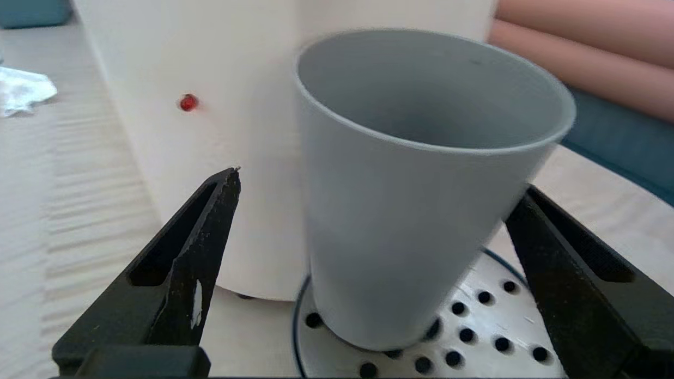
Would you say the spot at (276, 64) sits under 5 centimeters away from the camera? Answer yes or no. Answer: no
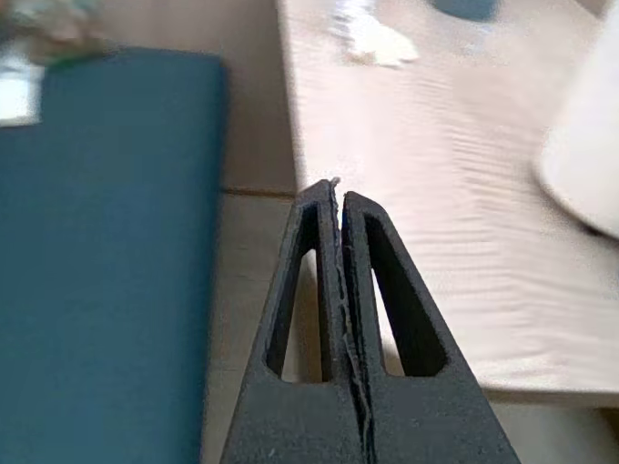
Would you say the spot at (83, 20) sits under 300 centimeters away from the camera? Answer yes or no. Answer: yes
